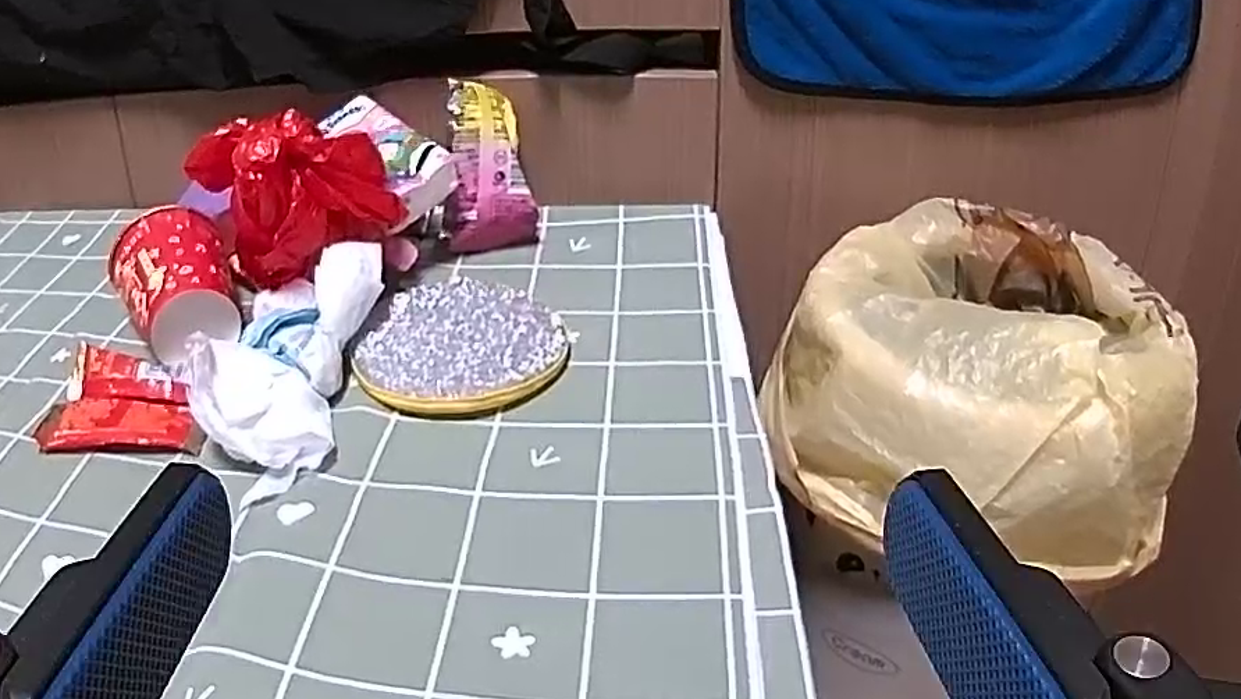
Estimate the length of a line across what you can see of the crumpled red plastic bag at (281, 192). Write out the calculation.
Real size: about 8.4 cm
Edge pixels: (226, 219), (376, 146)
Apparent size = sqrt((376 - 226)^2 + (219 - 146)^2) = 167 px
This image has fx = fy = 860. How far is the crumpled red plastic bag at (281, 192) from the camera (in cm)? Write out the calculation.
Distance from the camera = focal length * real size / apparent size = 860 * 8.4 / 167 = 43.3 cm
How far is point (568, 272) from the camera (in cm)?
50.9
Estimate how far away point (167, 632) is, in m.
0.09
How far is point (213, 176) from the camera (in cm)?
39.9
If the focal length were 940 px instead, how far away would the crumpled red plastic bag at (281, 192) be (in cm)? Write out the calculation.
Distance from the camera = focal length * real size / apparent size = 940 * 8.4 / 167 = 47.3 cm
